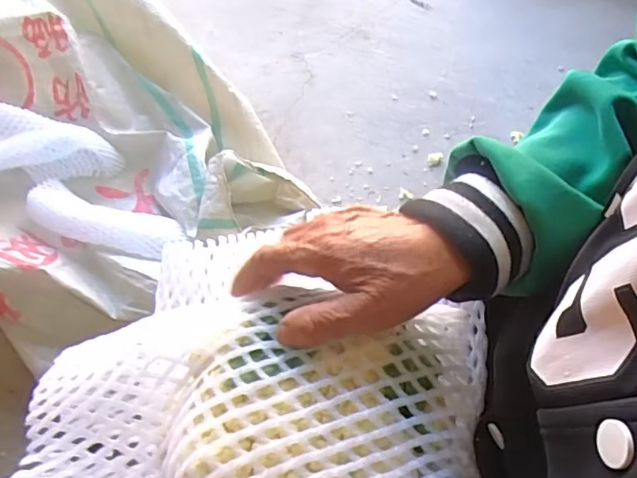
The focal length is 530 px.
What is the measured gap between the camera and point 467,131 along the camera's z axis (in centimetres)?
109.5

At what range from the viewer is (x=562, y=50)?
3.859 feet

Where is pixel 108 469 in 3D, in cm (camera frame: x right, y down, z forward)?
(-11.6, 12.8, 30.5)

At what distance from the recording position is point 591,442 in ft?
0.656

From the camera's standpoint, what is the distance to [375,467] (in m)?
0.266

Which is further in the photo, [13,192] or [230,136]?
[230,136]

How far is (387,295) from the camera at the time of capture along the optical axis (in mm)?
282

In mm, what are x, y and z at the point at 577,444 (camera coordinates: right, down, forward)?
(103, 81, 206)

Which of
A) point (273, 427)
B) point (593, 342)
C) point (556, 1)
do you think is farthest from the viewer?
point (556, 1)

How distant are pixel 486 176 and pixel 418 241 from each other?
0.195 ft

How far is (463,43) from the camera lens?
1170mm

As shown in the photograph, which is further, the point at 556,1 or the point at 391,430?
the point at 556,1

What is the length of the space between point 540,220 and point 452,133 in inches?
32.89

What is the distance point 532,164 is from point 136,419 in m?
0.269

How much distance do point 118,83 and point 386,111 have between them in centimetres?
51.8

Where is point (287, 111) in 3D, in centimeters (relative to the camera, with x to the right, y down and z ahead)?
(-6.3, -26.9, 112.6)

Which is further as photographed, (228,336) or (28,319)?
(28,319)

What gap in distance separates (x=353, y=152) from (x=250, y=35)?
41.7cm

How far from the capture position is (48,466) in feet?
1.016

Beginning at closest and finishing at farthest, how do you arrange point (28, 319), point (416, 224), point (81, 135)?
point (416, 224) < point (28, 319) < point (81, 135)

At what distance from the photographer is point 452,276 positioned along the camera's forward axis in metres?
0.291

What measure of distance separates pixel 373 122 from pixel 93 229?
562 mm

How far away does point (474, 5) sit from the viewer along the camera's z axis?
4.029 ft
